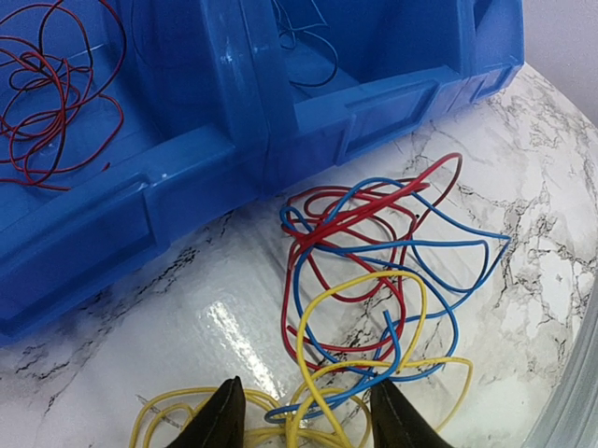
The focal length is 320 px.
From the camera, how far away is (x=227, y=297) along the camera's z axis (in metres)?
0.126

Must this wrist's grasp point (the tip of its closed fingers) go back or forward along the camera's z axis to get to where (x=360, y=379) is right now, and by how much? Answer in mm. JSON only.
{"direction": "forward", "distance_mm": 23}

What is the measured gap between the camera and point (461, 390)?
0.395 ft

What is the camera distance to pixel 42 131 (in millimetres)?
140

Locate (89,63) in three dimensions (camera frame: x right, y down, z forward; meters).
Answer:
(-0.167, -0.129, 0.181)

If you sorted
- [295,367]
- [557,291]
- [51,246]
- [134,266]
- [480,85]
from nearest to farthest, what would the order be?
[51,246] < [134,266] < [295,367] < [557,291] < [480,85]

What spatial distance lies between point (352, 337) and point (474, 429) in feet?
0.250

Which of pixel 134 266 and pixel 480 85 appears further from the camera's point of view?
pixel 480 85

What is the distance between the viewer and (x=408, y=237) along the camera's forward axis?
0.156 meters

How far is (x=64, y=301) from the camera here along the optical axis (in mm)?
83

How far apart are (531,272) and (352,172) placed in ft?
0.434

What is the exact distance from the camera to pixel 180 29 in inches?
3.13

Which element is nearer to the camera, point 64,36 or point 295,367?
point 295,367

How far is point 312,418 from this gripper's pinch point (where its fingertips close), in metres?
0.023

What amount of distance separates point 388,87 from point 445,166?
88 millimetres

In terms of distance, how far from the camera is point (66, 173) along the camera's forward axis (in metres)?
0.132

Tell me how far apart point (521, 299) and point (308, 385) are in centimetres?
14.5

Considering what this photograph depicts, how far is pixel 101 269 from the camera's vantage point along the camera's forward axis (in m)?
0.089

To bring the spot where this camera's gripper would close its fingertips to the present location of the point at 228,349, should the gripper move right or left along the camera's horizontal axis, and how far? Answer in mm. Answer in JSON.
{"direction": "left", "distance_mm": 31}

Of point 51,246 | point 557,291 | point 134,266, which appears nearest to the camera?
point 51,246

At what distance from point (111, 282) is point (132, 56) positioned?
132mm

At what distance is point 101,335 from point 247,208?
0.089 meters

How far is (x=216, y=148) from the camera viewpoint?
8.6cm

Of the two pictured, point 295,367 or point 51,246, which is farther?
point 295,367

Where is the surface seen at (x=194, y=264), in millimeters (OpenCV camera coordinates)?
(-47, 15, 130)

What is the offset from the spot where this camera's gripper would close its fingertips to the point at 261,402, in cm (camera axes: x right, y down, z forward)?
(-1.7, 1.1, 1.2)

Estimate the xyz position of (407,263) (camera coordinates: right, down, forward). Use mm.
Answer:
(51, 17, 151)
